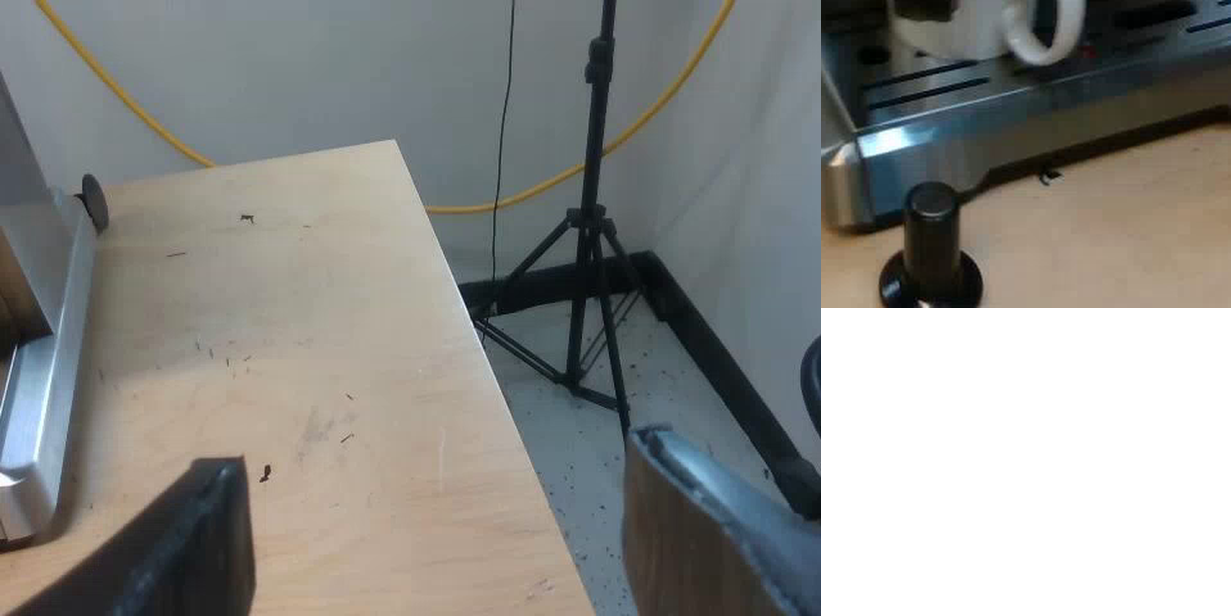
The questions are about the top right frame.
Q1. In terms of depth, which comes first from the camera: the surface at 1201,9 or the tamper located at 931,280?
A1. tamper located at 931,280

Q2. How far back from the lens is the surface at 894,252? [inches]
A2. 19

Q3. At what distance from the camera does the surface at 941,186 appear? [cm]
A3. 42

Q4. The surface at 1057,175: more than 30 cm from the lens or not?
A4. yes

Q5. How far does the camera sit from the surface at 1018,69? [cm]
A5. 50

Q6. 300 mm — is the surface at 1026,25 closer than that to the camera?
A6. no

